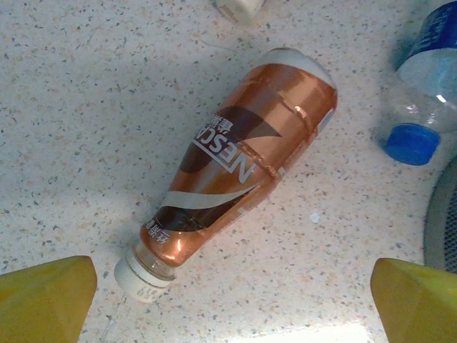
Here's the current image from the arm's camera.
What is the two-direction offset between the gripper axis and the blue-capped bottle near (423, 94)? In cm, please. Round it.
right: 14, up: 3
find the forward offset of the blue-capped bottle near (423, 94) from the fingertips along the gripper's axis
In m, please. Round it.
0.14
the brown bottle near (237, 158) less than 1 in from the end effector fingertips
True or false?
False.
